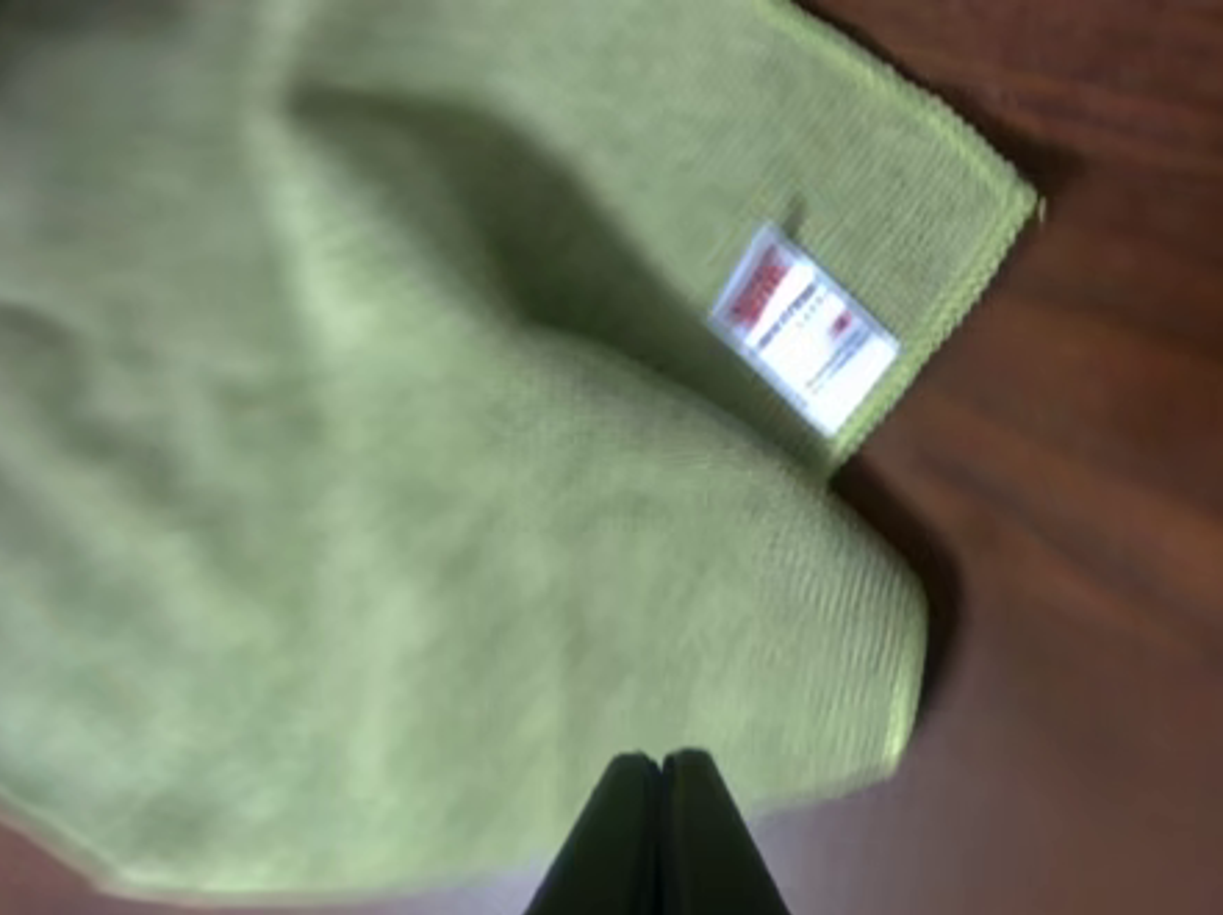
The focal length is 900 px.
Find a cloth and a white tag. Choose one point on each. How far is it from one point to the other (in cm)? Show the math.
Cloth: pixel (381, 539), depth ≈ 22.0 cm
White tag: pixel (794, 323), depth ≈ 18.0 cm
Gap across the image ≈ 10.5 cm
Depth gap = 22.0 - 18.0 = 4.0 cm
Straight-line distance = √(gap across the image² + depth gap²) = √(10.5² + 4.0²) = 11.2 cm
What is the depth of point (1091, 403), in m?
0.167
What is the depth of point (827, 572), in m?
0.185
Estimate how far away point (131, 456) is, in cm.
24.5
